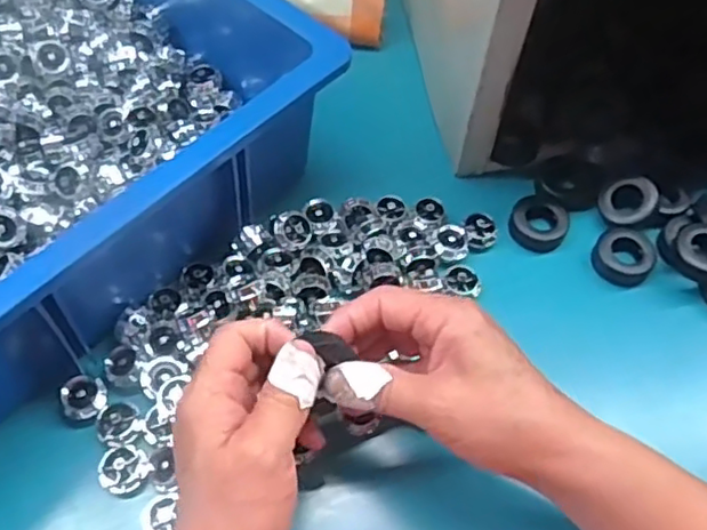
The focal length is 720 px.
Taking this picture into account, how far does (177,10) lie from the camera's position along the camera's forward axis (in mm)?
518

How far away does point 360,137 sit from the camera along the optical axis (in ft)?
1.74

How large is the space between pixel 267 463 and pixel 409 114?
1.038 ft

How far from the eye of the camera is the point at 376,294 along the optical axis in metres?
0.36

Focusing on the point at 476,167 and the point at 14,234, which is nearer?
the point at 14,234

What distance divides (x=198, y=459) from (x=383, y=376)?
0.306 ft

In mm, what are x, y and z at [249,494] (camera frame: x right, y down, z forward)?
(-43, 96, 298)

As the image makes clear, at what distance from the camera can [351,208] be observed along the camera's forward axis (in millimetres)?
476

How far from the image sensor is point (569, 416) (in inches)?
12.83

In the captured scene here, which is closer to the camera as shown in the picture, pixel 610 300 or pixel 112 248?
pixel 112 248

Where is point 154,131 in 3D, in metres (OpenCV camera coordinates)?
(-0.133, -0.089, 0.475)

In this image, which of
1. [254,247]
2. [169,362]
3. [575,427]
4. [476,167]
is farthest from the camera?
[476,167]

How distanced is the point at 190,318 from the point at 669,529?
0.27 m

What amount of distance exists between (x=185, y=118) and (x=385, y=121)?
5.76 inches

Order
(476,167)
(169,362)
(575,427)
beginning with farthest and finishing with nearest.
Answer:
(476,167) > (169,362) > (575,427)

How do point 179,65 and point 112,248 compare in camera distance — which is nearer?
point 112,248

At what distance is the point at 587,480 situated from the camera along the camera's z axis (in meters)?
0.32

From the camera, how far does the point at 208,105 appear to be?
51.1cm

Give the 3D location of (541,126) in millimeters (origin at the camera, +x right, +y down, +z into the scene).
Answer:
(136, -100, 521)

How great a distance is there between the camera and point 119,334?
419 mm

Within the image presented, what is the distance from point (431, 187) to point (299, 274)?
0.419 ft

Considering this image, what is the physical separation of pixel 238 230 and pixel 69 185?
11.1 centimetres

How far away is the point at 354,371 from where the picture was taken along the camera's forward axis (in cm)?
34.1
